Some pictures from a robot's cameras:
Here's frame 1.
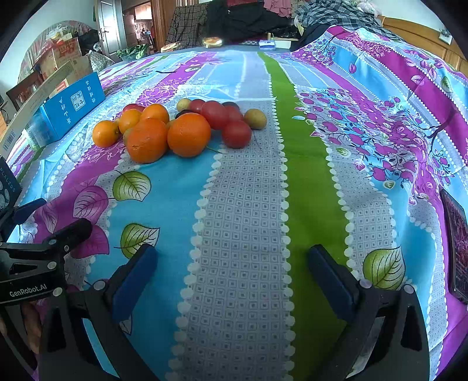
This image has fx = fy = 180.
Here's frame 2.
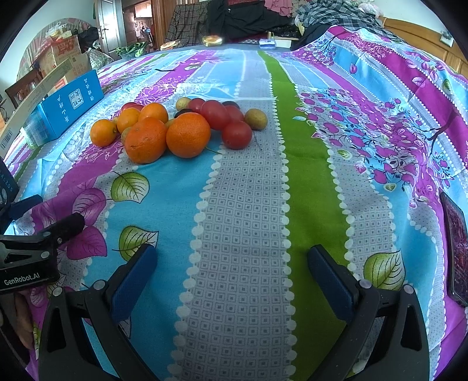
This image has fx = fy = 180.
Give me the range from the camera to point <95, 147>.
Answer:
17.9 centimeters
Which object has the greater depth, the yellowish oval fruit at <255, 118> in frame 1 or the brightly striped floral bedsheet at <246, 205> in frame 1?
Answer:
the yellowish oval fruit
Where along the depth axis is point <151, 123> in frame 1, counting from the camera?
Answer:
14.5 centimeters
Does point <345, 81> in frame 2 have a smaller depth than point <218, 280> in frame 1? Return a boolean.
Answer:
false
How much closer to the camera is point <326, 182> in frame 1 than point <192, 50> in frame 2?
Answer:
47.1 centimeters
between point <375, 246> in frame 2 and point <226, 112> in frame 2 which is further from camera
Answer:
point <226, 112> in frame 2
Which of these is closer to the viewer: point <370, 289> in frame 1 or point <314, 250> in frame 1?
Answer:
point <370, 289> in frame 1
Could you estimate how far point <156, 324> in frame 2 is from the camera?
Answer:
7.5 centimeters
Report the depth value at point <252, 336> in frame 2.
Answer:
7.1 centimeters
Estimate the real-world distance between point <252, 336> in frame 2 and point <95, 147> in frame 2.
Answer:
25.7 centimeters
